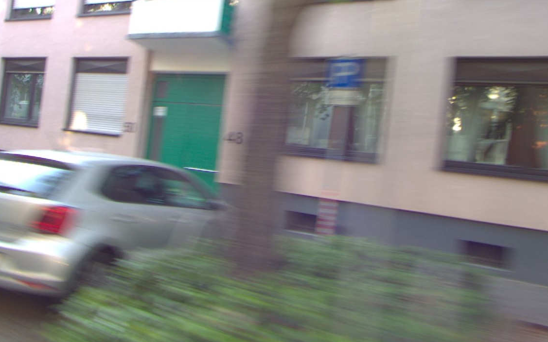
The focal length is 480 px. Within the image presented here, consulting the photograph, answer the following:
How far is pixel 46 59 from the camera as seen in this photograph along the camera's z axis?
13559 millimetres

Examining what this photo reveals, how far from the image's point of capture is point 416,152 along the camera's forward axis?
338 inches

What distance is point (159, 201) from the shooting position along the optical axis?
5.18 meters

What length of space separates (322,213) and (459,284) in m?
3.81

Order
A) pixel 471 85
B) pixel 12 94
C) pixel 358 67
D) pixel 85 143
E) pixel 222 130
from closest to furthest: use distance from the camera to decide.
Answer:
pixel 358 67 < pixel 471 85 < pixel 222 130 < pixel 85 143 < pixel 12 94

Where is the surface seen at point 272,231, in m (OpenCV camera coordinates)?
(-0.01, 0.38, 3.11)

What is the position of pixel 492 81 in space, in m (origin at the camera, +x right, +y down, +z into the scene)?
(3.73, -1.47, 8.19)

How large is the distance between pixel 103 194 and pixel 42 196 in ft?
1.84

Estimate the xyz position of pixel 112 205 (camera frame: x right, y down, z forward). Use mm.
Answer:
(-1528, 313, 4540)

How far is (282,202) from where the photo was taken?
3171mm

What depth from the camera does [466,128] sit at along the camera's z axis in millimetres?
8773

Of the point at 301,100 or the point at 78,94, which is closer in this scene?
the point at 301,100

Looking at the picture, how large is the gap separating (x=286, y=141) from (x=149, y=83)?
9535mm

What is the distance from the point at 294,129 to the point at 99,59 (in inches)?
424

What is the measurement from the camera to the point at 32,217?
3.98m

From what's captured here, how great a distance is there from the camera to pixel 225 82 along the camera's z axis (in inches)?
433

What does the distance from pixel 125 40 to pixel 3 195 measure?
880 centimetres

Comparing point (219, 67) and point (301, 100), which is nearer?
point (301, 100)

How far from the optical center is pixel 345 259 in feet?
16.6

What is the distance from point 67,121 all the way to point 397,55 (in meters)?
12.2

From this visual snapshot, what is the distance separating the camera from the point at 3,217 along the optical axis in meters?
3.99

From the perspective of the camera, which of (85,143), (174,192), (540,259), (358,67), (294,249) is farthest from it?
(85,143)

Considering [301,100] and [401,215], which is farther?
[401,215]
